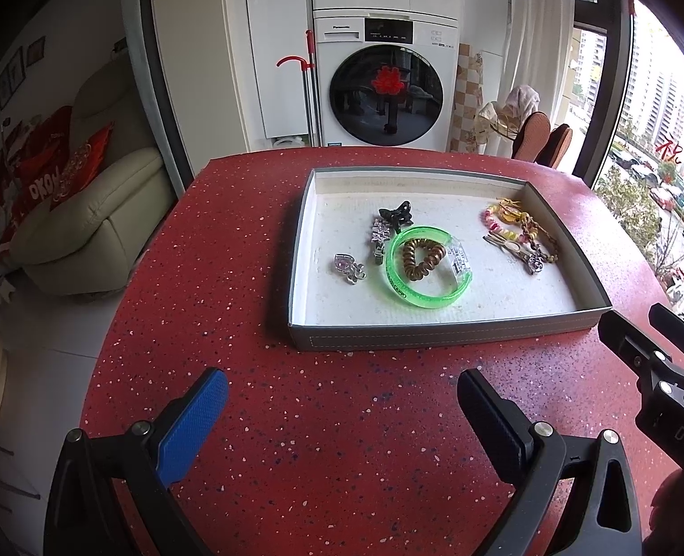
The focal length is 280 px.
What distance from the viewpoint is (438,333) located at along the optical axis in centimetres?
17.3

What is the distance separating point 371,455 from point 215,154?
1068 mm

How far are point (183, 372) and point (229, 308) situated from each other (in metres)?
0.069

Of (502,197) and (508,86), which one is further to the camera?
(508,86)

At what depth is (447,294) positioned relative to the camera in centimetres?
21.7

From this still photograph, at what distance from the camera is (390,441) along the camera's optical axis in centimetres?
14.9

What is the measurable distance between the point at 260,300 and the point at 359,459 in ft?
0.483

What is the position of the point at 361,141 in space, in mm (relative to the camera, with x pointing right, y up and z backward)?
(89, 622, -1147)

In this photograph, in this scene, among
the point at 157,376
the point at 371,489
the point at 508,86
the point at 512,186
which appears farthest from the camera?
the point at 508,86

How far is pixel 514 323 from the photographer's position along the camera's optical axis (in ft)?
0.545

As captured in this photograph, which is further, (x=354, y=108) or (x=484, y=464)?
(x=354, y=108)

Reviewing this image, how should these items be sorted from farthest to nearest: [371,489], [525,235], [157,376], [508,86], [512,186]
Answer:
[508,86] > [512,186] > [525,235] > [157,376] > [371,489]

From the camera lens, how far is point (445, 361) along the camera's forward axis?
0.184 m

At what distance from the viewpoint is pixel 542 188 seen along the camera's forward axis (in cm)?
35.3

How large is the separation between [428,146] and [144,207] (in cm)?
126.9

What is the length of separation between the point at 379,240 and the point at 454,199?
131 mm

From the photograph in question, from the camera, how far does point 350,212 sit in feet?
0.962

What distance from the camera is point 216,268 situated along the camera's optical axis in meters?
0.254

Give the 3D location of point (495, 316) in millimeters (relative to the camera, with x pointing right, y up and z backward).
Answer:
(127, -30, -202)

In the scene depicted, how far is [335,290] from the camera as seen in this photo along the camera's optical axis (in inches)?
8.87

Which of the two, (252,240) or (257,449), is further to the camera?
(252,240)

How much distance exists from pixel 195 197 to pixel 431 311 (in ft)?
1.142

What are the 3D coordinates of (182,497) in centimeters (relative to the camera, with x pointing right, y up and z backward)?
(-11.0, -14.8, -11.8)
